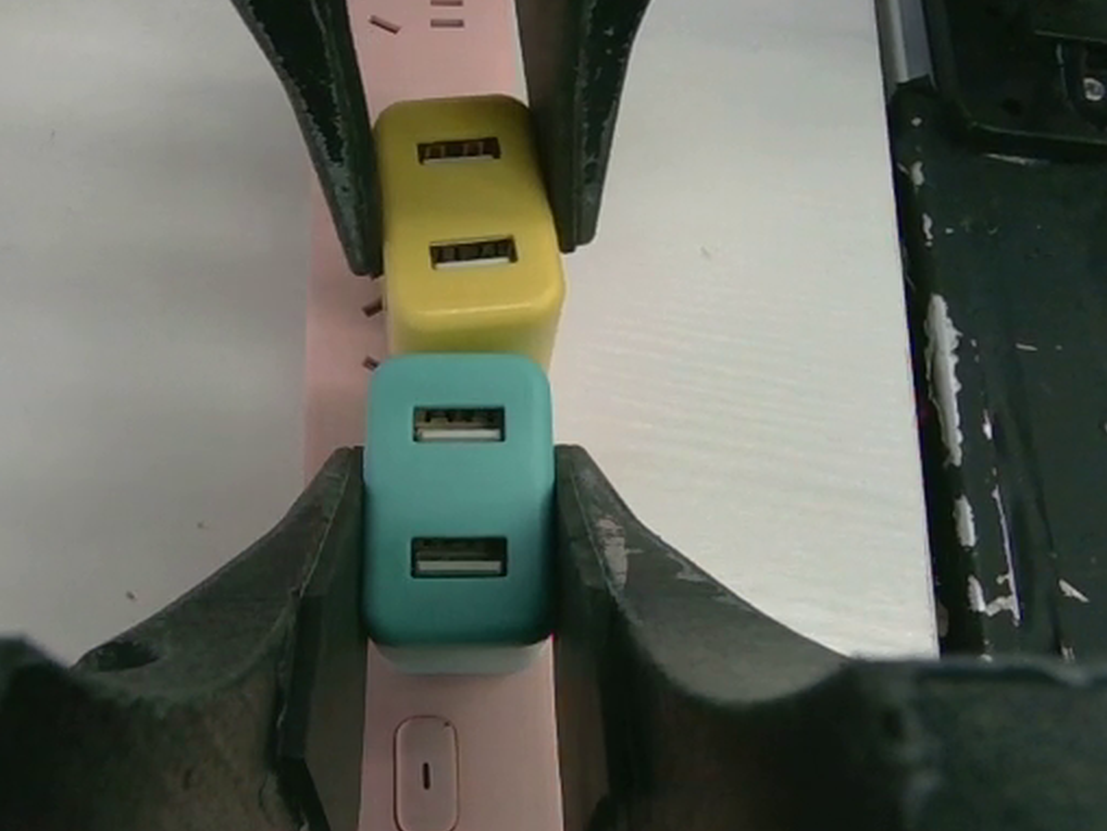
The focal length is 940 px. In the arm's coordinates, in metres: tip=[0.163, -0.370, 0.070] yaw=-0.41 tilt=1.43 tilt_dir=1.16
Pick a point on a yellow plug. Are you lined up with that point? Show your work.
Yellow plug: at (473, 242)
Spot straight below the gripper: (466, 466)
Gap right in the picture: about 0.003 m
Gap up in the picture: about 0.022 m
Picture right, in the arm's axes = (cos(yaw), sin(yaw)) = (cos(-0.41), sin(-0.41)) = (0.917, -0.399)
Picture up, in the arm's axes = (-sin(yaw), cos(yaw)) = (0.399, 0.917)
Move = gap right * picture right + gap up * picture up = 0.003 * (0.917, -0.399) + 0.022 * (0.399, 0.917) = (0.012, 0.019) m
New position = tip + move = (0.163, -0.370) + (0.012, 0.019) = (0.175, -0.351) m
Distance to move = sqrt(0.012^2 + 0.019^2) = 0.022 m
Lined up (within 0.02 m)? 0.022 >= 0.02, so no
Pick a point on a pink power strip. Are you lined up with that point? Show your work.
Pink power strip: at (459, 747)
Spot straight below the gripper: (466, 466)
Gap right in the picture: about -0.002 m
Gap up in the picture: about -0.037 m
Picture right, in the arm's axes = (cos(yaw), sin(yaw)) = (cos(-0.41), sin(-0.41)) = (0.917, -0.399)
Picture up, in the arm's axes = (-sin(yaw), cos(yaw)) = (0.399, 0.917)
Move = gap right * picture right + gap up * picture up = -0.002 * (0.917, -0.399) + (-0.037) * (0.399, 0.917) = (-0.017, -0.033) m
New position = tip + move = (0.163, -0.370) + (-0.017, -0.033) = (0.146, -0.403) m
Distance to move = sqrt((-0.017)^2 + (-0.033)^2) = 0.037 m
Lined up (within 0.02 m)? 0.037 >= 0.02, so no
